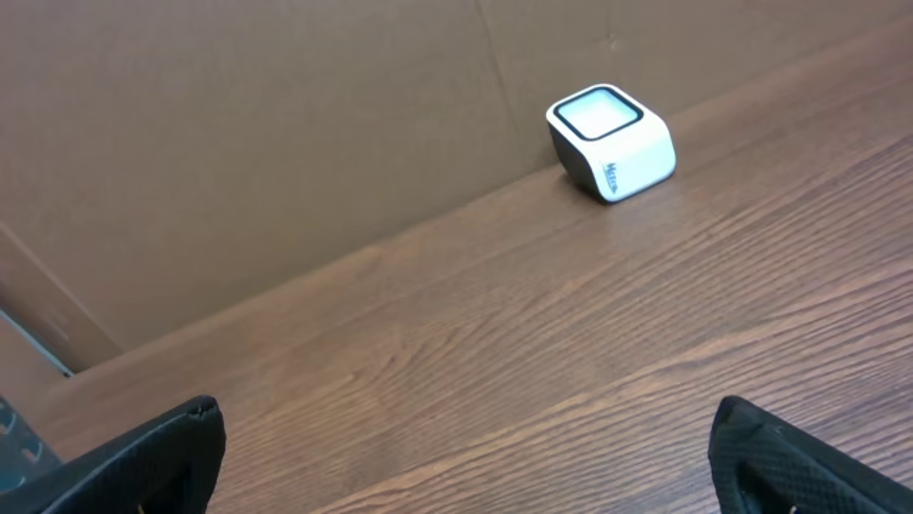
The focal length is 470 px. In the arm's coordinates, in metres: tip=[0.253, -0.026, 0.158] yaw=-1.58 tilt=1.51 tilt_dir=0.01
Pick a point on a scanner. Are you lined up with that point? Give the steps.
Scanner: pixel (611, 140)
Going straight down, the gripper lands: below the picture
Offset right in the picture ≈ 0.127 m
Offset up in the picture ≈ 0.397 m
Picture right, in the arm's axes = (cos(yaw), sin(yaw)) = (cos(-1.58), sin(-1.58)) = (-0.009, -1.000)
Picture up, in the arm's axes = (-sin(yaw), cos(yaw)) = (1.000, -0.009)
Move = offset right * picture right + offset up * picture up = 0.127 * (-0.009, -1.000) + 0.397 * (1.000, -0.009) = (0.396, -0.131) m
Goal = tip + move = (0.253, -0.026) + (0.396, -0.131) = (0.649, -0.157) m
Length of the move = sqrt(0.396^2 + (-0.131)^2) = 0.417 m
Lined up (within 0.02 m)? 0.417 >= 0.02, so no
